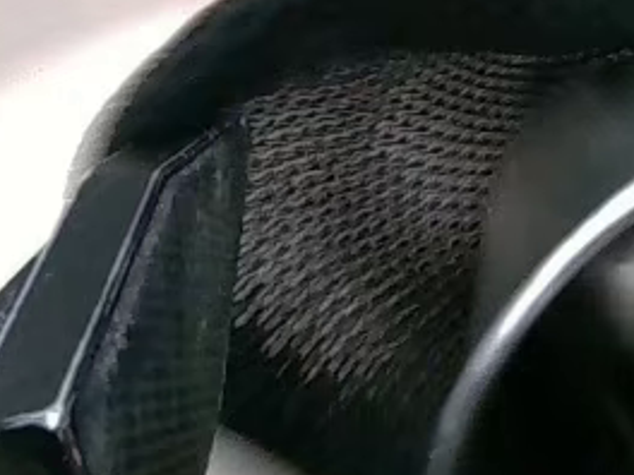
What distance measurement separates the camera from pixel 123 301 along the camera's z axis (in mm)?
67

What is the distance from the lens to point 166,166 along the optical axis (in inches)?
3.02

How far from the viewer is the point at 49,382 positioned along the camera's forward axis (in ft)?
0.204

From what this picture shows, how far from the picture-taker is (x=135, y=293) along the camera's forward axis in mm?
68

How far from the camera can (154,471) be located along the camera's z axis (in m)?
0.071

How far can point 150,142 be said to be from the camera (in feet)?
0.264
